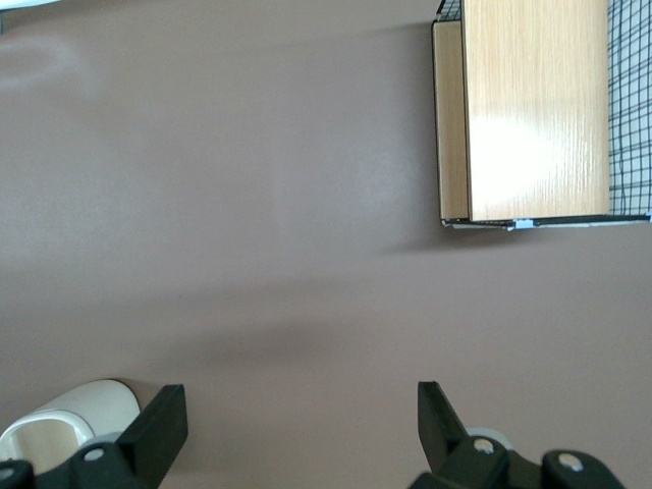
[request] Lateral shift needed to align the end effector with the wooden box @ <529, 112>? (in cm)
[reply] right 23.3 centimeters
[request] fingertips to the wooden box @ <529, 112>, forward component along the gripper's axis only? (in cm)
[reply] 31.2 centimeters
